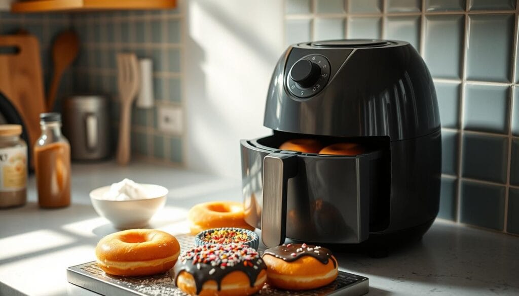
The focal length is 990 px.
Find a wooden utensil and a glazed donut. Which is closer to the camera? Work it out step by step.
Wooden utensil: at (126, 101), depth ≈ 223.4 cm
Glazed donut: at (137, 252), depth ≈ 132.3 cm
Comparison: 132.3 < 223.4
Closer to the camera: glazed donut
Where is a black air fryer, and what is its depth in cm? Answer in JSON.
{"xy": [346, 114], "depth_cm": 138.6}
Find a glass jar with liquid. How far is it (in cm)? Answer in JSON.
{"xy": [51, 163], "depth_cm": 174.0}
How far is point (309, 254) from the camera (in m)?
1.291
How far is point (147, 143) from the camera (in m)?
2.278
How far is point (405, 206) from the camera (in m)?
1.421
